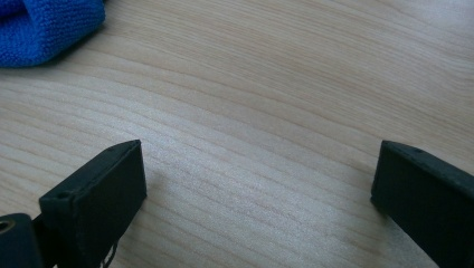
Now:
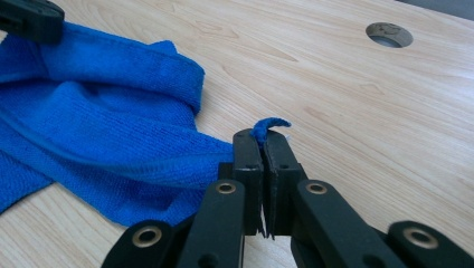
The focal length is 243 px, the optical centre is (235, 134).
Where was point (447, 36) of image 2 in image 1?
out of view
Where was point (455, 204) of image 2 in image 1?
[370, 20]
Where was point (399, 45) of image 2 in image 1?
out of view
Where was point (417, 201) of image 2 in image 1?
[331, 23]
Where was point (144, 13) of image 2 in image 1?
out of view
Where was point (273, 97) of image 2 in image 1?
out of view
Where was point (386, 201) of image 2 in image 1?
[297, 28]
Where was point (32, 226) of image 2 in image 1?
out of view
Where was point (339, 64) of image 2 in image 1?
out of view
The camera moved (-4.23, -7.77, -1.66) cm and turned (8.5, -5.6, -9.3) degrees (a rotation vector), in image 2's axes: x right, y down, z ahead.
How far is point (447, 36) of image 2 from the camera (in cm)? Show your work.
Same point in image 1: out of view, so can't triangulate
Depth by eye ≈ 26.8 cm
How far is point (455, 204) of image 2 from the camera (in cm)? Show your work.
Same point in image 1: (370, 20)
Lens distortion: small
Without the rotation = (370, 20) rotated by (-8.5, 5.6, 9.3) degrees = (409, 81)
Shift in y = 81 − 204 = -123 px
Pixels from centre = 81 − 134 = -53 px
Depth = (focal length × move down − pixels from centre × move ahead) ÷ shift = (243 × (-7.77) − (-53) × (-1.66)) ÷ (-123) = (-1888.11 − 87.98) ÷ (-123) = -1976.09 ÷ (-123) = 16.1 cm
